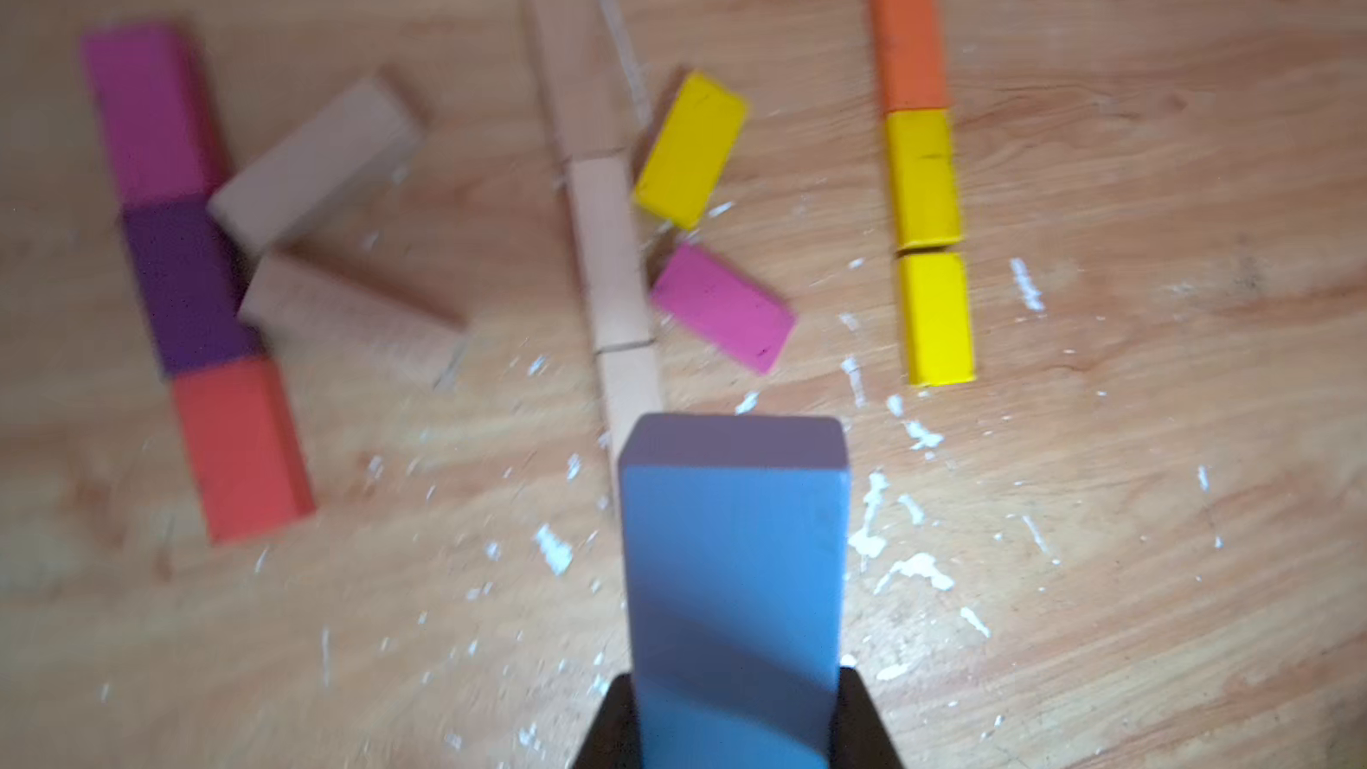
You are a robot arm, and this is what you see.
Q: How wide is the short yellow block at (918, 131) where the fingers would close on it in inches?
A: 1.2 in
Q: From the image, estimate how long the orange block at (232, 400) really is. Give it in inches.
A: 2.4 in
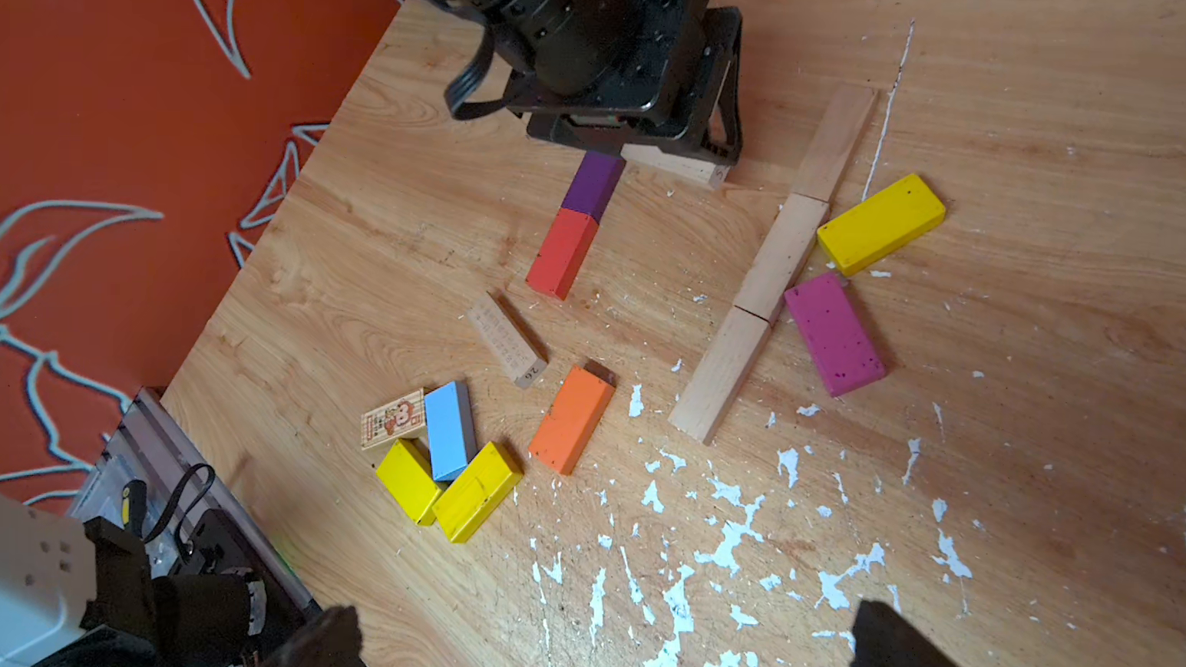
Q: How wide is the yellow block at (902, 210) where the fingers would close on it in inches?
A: 1.2 in
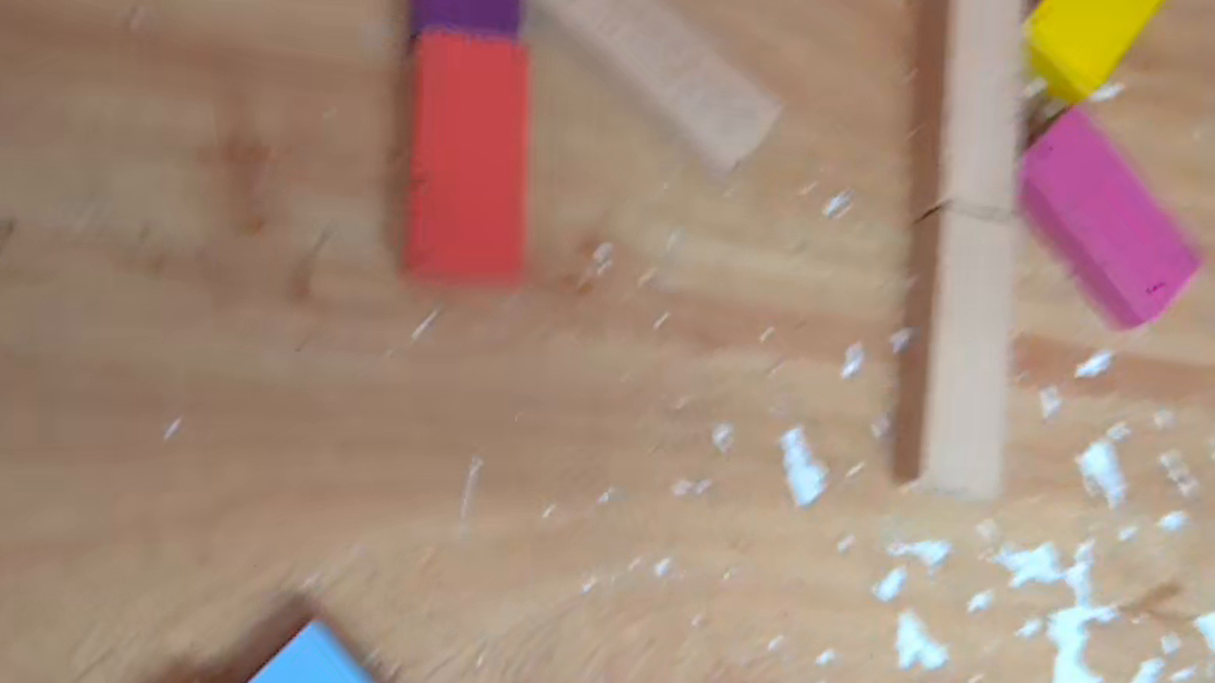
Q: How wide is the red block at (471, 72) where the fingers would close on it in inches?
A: 1.2 in
